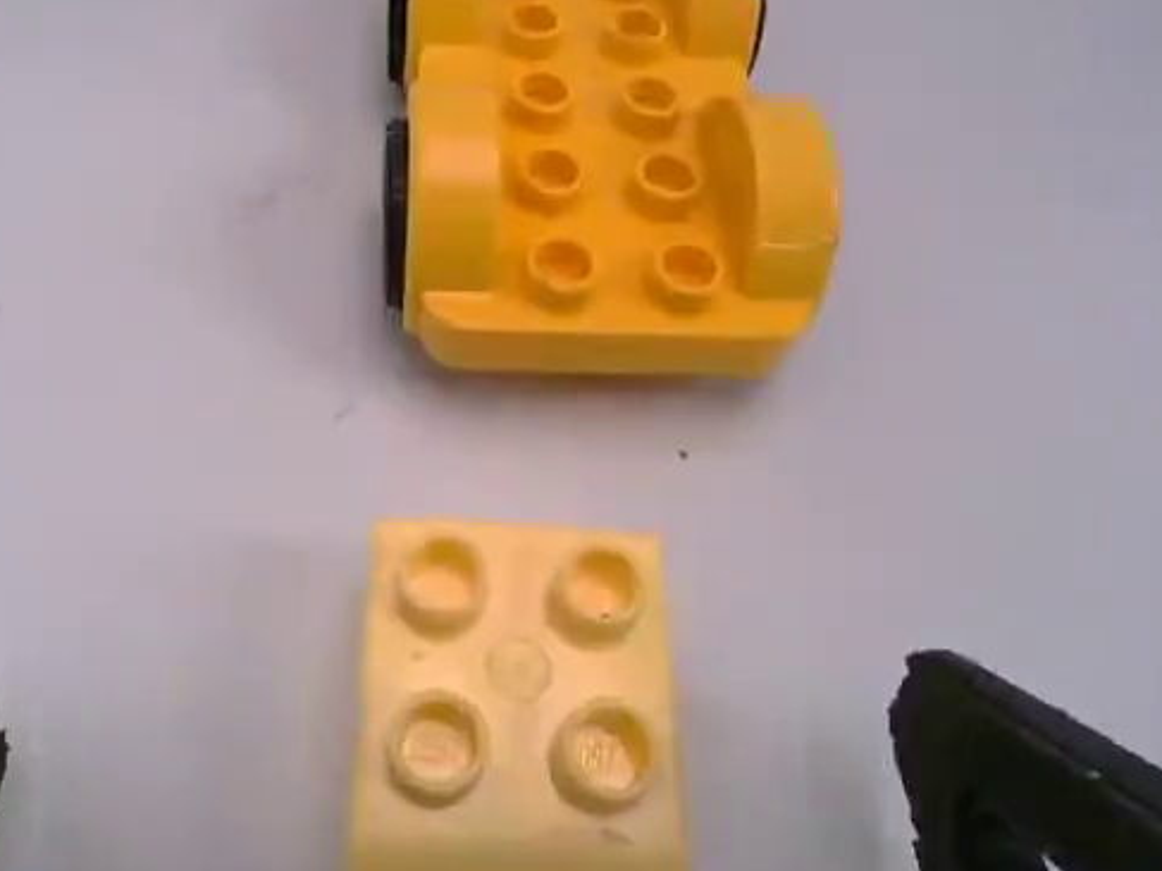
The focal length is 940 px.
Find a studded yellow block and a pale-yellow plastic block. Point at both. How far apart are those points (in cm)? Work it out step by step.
Studded yellow block: pixel (623, 215), depth ≈ 12.7 cm
Pale-yellow plastic block: pixel (516, 752), depth ≈ 8.9 cm
Difference across the image ≈ 6.0 cm
Depth difference = 12.7 − 8.9 = 3.8 cm
Total distance = √(difference across the image² + depth difference²) = √(6.0² + 3.8²) = 7.1 cm
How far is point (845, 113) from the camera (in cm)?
17.4
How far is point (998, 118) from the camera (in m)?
0.176
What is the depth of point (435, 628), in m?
0.095
